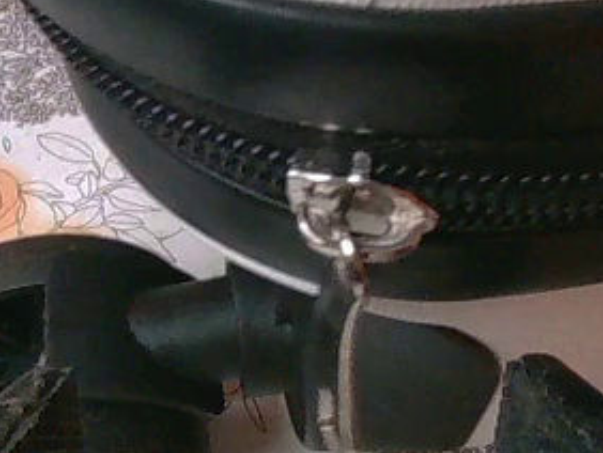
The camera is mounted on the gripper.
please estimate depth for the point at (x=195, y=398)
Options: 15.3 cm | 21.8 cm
15.3 cm

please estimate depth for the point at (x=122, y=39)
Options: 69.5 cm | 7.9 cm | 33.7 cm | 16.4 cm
7.9 cm

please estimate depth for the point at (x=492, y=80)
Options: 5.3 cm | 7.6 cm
7.6 cm

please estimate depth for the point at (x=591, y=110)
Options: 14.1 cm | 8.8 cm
8.8 cm

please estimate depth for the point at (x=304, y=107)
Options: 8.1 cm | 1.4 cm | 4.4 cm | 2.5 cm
8.1 cm

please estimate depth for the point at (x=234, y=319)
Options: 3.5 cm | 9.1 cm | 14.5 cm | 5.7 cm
14.5 cm

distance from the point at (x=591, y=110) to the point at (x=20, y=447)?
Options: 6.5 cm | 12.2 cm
6.5 cm

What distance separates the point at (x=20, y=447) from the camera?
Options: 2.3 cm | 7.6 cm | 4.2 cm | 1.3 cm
7.6 cm

